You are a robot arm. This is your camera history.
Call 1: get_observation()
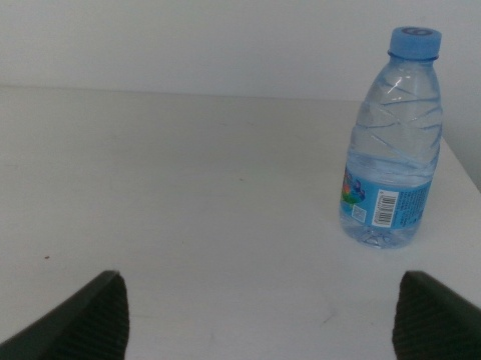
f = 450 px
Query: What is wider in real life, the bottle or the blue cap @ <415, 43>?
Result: bottle
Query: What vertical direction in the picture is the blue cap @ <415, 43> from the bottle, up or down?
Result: up
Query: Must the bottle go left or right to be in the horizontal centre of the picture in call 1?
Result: left
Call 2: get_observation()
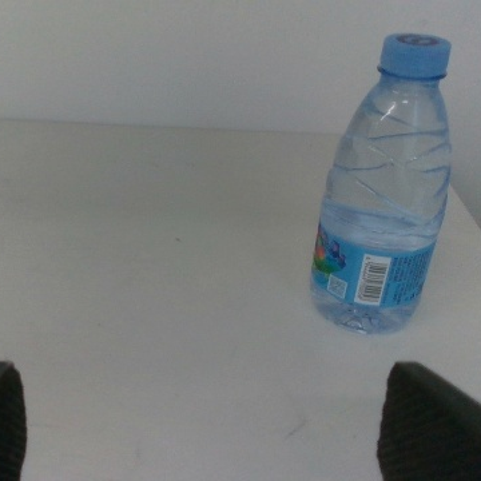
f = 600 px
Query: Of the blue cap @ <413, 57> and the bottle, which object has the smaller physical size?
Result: blue cap
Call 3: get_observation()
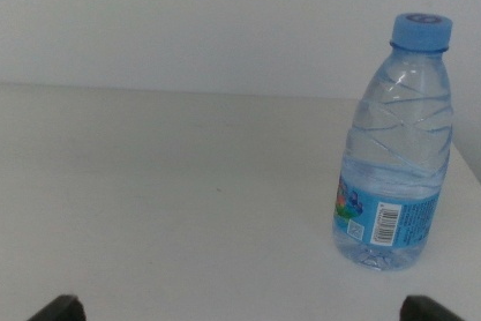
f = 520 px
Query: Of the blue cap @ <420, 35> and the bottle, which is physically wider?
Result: bottle
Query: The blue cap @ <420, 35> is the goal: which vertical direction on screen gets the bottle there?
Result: up
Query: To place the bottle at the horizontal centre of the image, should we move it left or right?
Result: left
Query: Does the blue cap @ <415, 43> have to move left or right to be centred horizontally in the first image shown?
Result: left
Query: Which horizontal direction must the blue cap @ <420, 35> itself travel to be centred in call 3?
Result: left
